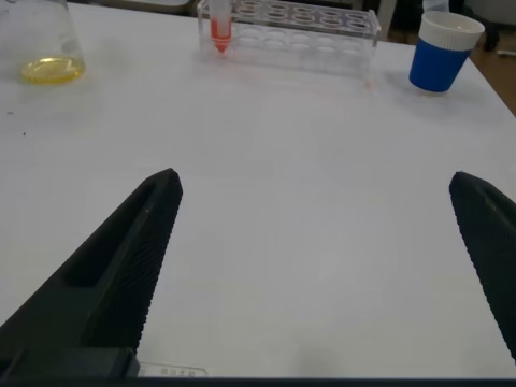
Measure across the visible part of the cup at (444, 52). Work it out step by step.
Actual size ≈ 6.5 cm
Edge pixels: (416, 46), (467, 57)
Size in pixels = √((467 - 416)² + (57 - 46)²) = 52 px
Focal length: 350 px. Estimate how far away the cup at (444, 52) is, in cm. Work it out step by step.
Distance = focal length × actual size / size in pixels = 350 × 6.5 / 52 = 43.8 cm
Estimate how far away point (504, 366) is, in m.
0.226
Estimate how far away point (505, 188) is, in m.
0.357
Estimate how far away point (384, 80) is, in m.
0.515
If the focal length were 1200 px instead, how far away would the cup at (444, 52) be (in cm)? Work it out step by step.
Distance = focal length × actual size / size in pixels = 1200 × 6.5 / 52 = 150.0 cm
